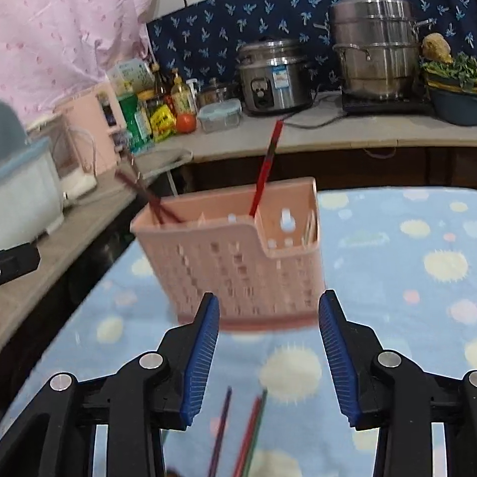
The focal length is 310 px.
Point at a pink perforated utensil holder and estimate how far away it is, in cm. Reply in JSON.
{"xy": [256, 264], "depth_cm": 28.6}
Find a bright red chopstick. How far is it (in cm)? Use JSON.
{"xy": [259, 402], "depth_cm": 26.0}
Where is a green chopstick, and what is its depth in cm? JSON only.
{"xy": [251, 450], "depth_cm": 21.8}
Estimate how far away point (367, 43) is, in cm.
74.3
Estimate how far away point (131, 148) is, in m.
0.918
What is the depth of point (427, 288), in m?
0.330
